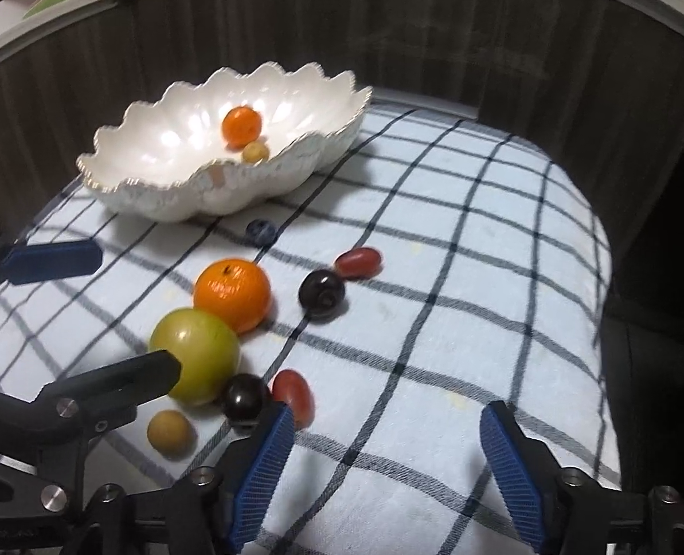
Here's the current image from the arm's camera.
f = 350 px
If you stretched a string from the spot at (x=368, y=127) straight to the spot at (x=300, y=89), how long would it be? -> About 96 mm
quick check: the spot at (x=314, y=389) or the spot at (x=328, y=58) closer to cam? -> The spot at (x=314, y=389)
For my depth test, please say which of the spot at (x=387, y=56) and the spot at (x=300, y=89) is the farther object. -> The spot at (x=387, y=56)
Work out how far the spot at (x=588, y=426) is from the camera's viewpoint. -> About 140 mm
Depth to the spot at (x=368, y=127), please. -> About 386 mm
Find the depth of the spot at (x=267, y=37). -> About 644 mm
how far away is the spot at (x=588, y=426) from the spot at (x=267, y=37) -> About 852 mm
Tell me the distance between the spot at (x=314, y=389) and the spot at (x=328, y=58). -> About 695 mm
